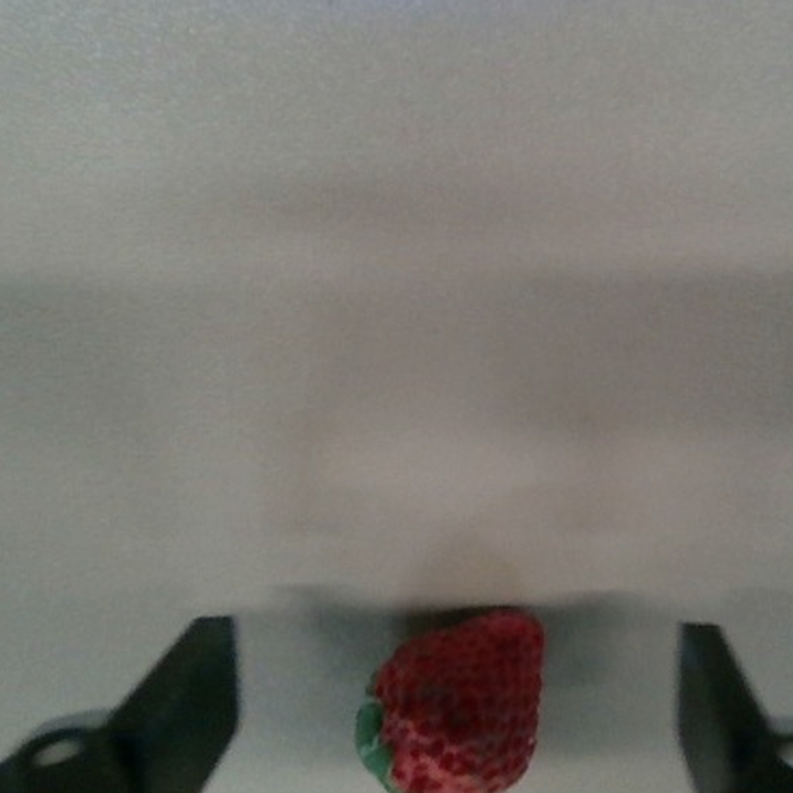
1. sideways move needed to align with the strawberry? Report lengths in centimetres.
0.2 cm to the left
